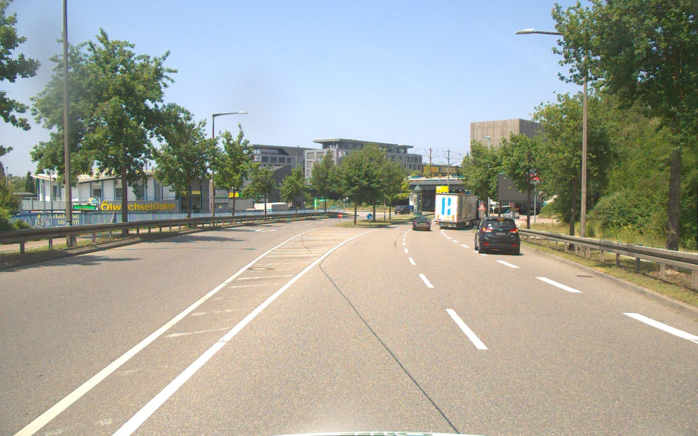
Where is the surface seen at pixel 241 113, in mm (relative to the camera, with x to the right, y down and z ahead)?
(-8799, -7499, 45533)

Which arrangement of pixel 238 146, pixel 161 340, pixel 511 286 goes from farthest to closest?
pixel 238 146 → pixel 511 286 → pixel 161 340

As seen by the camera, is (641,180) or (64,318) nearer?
(64,318)

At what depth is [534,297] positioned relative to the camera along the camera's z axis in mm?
11466

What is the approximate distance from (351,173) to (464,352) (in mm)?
56008

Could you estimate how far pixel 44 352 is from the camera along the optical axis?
20.8 feet

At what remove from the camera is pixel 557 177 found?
28960 mm

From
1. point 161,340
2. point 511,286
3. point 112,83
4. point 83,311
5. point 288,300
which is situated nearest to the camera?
point 161,340

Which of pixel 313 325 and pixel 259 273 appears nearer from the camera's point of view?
pixel 313 325

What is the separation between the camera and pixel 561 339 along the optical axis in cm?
755

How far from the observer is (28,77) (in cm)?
1600

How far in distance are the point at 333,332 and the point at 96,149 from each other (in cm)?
2149

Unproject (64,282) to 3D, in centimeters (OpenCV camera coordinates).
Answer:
(-616, 137, 1248)

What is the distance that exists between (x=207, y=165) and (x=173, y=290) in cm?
3139

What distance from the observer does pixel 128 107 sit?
30.2 meters

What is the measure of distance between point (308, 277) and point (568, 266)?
970 centimetres

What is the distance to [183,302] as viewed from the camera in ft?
33.2

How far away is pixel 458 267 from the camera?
1787 centimetres

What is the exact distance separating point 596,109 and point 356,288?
65.2 ft

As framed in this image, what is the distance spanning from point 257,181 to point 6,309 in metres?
56.9

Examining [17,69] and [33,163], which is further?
[33,163]

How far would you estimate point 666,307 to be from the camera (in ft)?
34.7

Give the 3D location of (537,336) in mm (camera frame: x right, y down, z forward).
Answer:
(2395, 1518, 7670)
